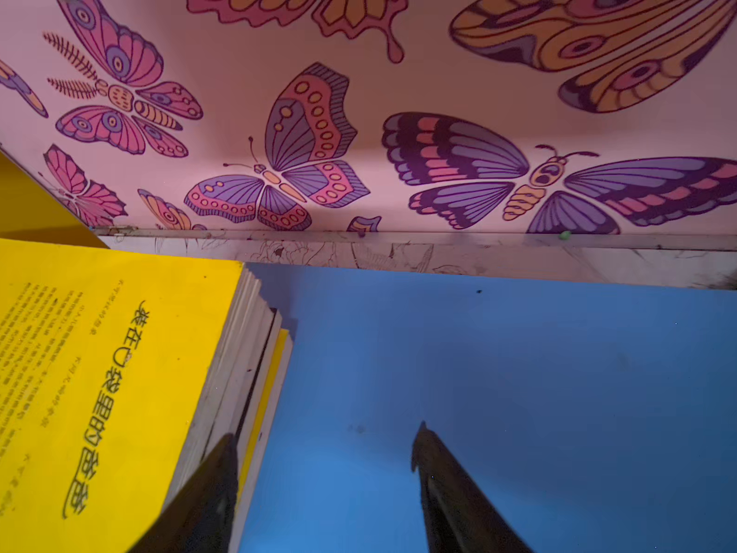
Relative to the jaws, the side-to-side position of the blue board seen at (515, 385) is 4.2 in right.
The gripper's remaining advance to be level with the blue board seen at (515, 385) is 2.8 in.
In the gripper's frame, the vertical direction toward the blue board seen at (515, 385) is down.
